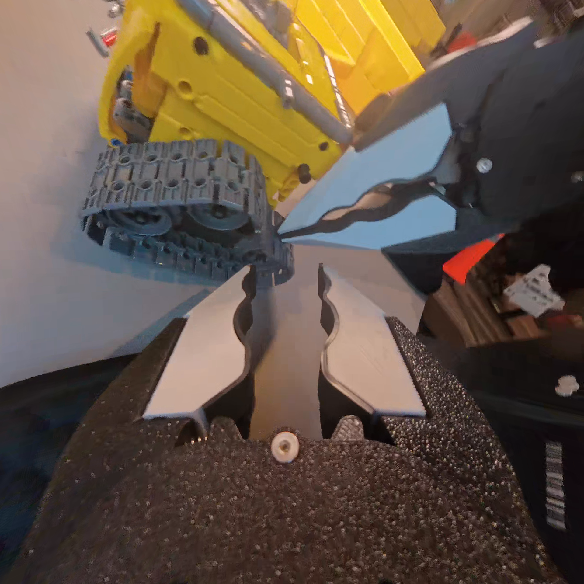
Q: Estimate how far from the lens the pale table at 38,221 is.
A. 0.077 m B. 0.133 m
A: B.
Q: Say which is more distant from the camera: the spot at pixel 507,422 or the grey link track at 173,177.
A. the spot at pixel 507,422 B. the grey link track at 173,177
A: A.
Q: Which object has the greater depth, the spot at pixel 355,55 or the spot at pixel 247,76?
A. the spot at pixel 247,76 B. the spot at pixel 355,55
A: B.
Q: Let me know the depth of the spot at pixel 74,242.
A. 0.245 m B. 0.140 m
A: B.
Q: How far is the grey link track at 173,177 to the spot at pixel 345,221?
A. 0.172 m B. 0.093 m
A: B.
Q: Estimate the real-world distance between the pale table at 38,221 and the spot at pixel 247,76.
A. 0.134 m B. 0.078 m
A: A.
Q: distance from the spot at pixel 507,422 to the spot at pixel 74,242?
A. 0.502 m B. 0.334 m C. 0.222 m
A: B.
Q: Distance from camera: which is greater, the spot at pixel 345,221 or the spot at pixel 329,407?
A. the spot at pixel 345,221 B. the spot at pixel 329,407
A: A.
